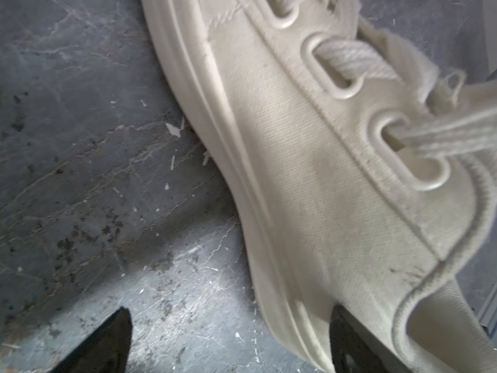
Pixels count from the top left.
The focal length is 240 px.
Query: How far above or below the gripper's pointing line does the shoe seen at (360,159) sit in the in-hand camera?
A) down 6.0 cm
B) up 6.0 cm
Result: B) up 6.0 cm
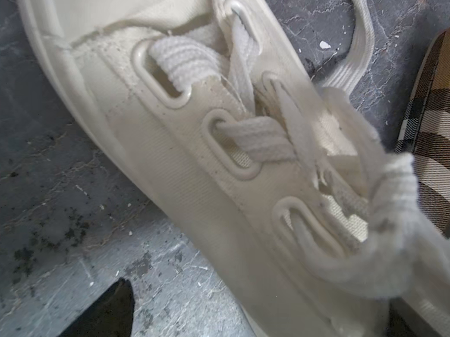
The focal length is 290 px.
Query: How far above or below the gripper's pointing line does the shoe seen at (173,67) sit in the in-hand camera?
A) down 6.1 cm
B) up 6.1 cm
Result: B) up 6.1 cm
